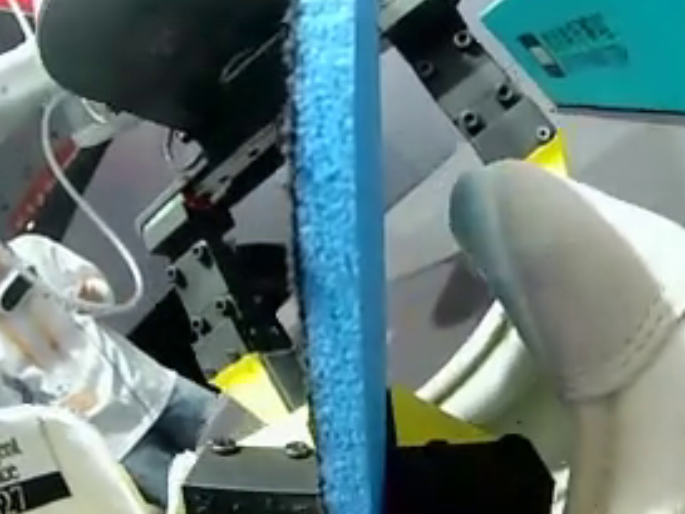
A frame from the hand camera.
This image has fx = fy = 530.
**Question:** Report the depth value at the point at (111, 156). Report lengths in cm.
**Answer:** about 271.9 cm

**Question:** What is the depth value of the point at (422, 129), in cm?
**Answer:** about 250.6 cm

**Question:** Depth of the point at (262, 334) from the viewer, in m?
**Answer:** about 0.168 m

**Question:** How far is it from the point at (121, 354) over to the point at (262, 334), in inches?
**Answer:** about 51.2 in

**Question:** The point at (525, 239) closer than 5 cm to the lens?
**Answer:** no

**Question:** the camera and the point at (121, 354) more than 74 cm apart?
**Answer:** yes

